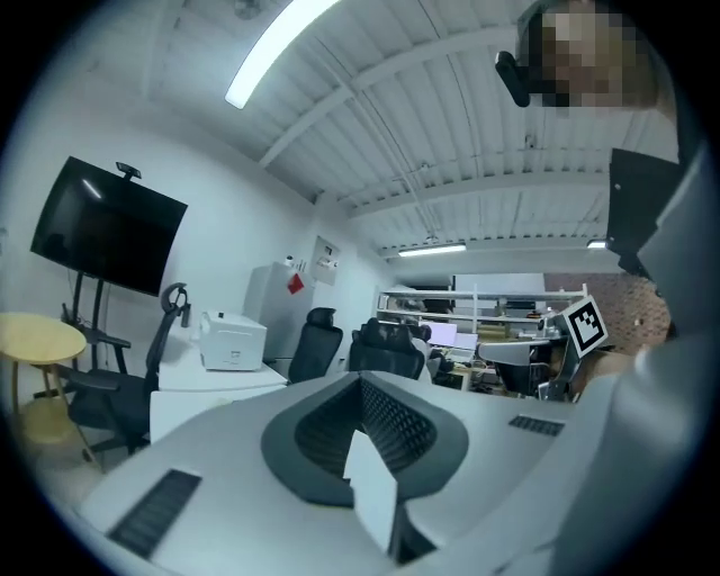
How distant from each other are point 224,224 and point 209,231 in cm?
24.5

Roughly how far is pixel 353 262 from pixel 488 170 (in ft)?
11.091

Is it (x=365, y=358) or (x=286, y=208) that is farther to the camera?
(x=286, y=208)

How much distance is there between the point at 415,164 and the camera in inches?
96.03

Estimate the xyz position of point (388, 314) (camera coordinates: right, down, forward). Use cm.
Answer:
(85.9, 93.9, 546.0)

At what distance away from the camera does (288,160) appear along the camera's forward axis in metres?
2.594

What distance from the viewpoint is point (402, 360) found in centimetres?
141.5

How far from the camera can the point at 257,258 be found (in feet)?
7.997

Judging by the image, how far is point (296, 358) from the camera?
1.807m

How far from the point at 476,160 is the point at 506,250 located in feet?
9.456

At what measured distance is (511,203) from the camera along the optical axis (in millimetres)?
2578

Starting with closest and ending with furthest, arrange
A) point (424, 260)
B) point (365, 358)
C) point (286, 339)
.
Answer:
1. point (365, 358)
2. point (286, 339)
3. point (424, 260)

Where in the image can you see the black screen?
(106, 224)

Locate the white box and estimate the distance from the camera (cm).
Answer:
[233,342], 94.4 cm

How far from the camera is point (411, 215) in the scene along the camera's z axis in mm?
3821

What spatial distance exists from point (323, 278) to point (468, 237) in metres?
4.059

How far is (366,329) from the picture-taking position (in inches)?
64.78

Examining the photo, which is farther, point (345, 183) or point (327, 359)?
point (345, 183)

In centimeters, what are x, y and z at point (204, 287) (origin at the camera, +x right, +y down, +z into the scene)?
(-211.4, 2.1, 177.7)
